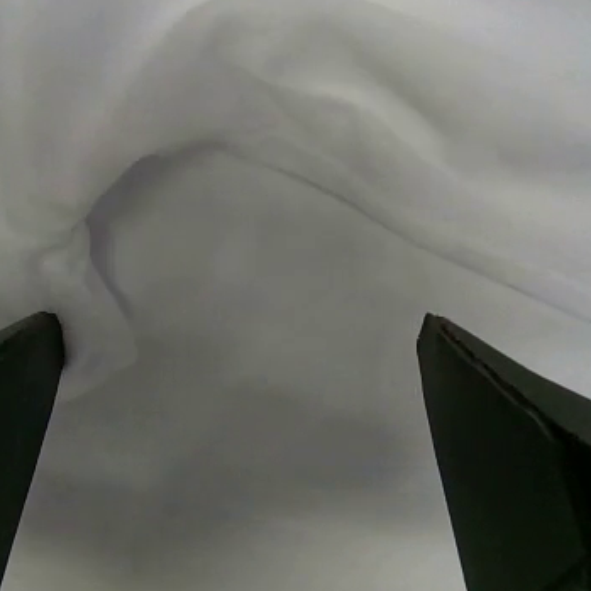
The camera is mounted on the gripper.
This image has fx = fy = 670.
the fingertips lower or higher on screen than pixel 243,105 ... lower
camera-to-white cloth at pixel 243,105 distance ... 0.154 meters
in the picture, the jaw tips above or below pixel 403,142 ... below
